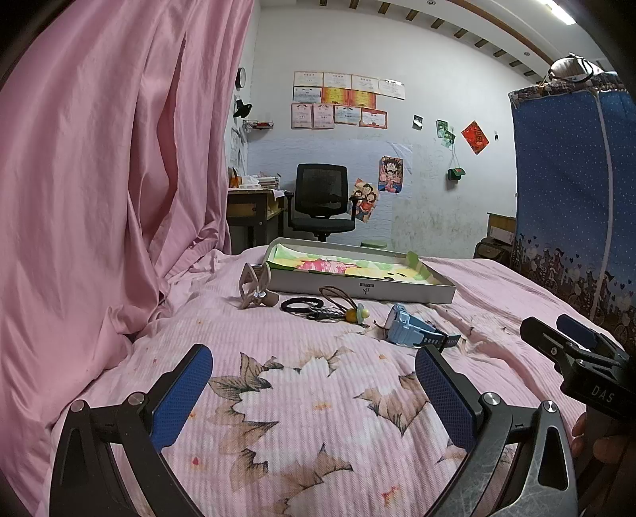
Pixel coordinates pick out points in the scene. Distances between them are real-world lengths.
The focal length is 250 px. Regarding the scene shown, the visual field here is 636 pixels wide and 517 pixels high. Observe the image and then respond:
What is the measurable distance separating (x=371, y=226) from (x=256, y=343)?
2.281m

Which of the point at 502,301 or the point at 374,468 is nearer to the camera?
the point at 374,468

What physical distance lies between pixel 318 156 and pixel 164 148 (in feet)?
6.130

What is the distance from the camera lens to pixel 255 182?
5.589 ft

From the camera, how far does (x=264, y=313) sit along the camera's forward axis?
0.286m

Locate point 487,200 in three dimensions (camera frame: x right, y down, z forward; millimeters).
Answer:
(2048, -909, 2252)

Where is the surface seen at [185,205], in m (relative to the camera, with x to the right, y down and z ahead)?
(-0.492, -0.276, 0.820)

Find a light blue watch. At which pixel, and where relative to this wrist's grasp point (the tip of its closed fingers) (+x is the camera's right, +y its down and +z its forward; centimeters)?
(409, 329), offset (10.3, 2.1, 11.4)

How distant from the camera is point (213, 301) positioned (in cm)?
30.7

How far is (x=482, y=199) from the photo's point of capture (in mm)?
2250

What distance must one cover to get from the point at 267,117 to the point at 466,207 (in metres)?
2.313

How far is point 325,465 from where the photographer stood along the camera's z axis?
0.115 meters

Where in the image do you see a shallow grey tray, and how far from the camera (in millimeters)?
(397,292), 380 millimeters

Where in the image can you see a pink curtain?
(98, 178)

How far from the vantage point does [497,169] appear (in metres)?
2.124

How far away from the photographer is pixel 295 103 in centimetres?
192.6

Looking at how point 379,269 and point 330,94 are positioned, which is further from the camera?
point 330,94

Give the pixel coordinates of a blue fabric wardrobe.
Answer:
(575, 199)

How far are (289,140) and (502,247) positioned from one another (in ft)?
6.638

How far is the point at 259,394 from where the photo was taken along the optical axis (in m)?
0.161

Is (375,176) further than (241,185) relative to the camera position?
Yes

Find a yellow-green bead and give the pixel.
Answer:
(353, 314)
